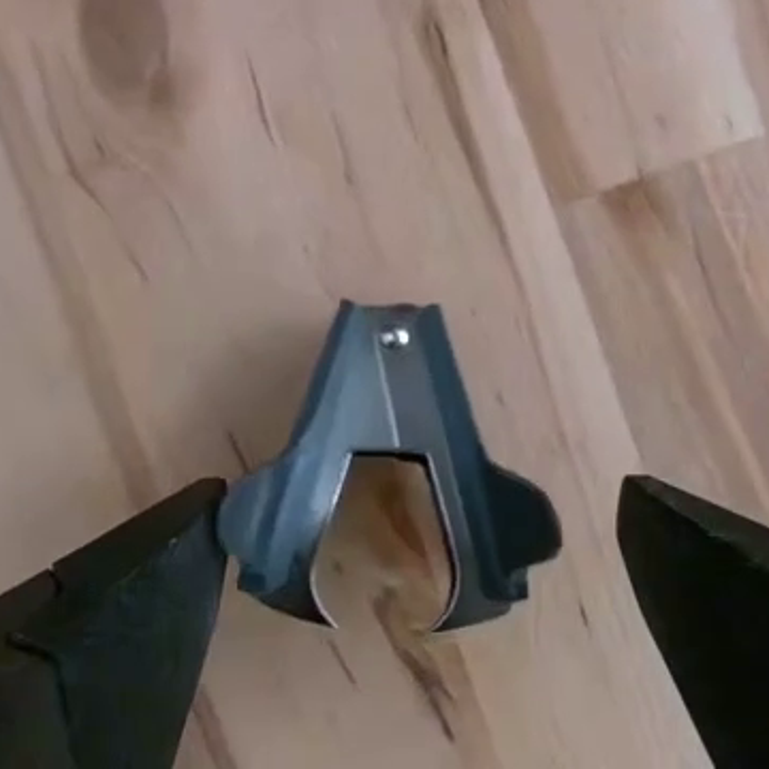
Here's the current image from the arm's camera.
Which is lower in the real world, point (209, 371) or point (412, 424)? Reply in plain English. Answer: Point (209, 371) is lower.
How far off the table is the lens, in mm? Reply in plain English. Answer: The camera is at 131 mm.
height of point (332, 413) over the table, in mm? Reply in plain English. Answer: Its height is 26 mm.
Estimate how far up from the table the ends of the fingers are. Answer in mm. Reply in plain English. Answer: The drop is 22 mm.
